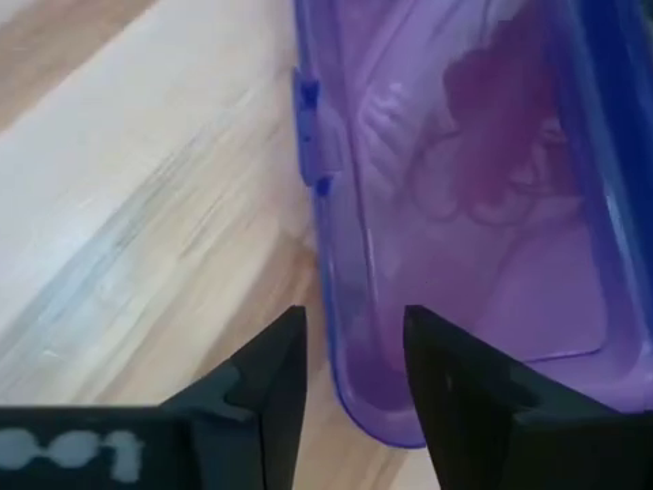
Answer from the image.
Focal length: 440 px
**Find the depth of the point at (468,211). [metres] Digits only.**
0.184

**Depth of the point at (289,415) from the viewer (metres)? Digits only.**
0.074

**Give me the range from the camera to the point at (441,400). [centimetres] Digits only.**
8.2

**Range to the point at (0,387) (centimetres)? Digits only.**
12.4

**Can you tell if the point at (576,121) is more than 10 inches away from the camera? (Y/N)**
N

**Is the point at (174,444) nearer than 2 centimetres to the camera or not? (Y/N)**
N

